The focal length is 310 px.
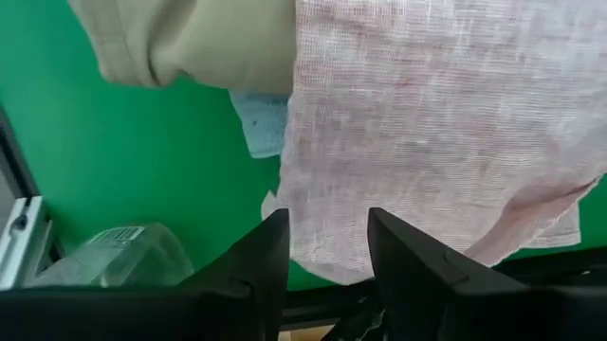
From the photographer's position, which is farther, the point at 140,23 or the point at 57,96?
the point at 57,96

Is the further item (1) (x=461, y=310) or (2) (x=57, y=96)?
(2) (x=57, y=96)

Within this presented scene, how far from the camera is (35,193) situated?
0.209m

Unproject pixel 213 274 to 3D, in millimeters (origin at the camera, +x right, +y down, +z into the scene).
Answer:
(-18, 20, 61)

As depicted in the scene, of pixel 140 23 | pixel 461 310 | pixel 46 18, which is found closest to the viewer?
pixel 461 310

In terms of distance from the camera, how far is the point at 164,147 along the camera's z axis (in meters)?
0.202

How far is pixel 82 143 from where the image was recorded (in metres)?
0.199

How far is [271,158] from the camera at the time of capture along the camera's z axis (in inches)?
8.07

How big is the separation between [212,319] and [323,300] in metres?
0.210

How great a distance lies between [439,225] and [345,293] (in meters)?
0.094

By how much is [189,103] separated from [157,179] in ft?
0.186

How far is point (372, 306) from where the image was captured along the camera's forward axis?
21.1cm

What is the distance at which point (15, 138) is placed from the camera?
0.197 meters

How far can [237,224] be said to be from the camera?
22.0 cm

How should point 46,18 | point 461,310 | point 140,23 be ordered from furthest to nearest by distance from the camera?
point 46,18
point 140,23
point 461,310

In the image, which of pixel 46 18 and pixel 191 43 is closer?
pixel 191 43

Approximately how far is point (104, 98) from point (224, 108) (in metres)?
0.074

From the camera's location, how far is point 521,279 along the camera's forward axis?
8.70 inches

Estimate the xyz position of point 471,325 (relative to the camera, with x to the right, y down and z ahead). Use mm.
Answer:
(31, 28, 56)

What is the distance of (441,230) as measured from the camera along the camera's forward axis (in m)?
0.175

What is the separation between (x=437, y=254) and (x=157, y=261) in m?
0.189

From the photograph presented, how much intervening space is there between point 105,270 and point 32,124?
0.111m

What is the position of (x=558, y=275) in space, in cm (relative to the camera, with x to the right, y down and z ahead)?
(17.8, 7.2, 21.5)
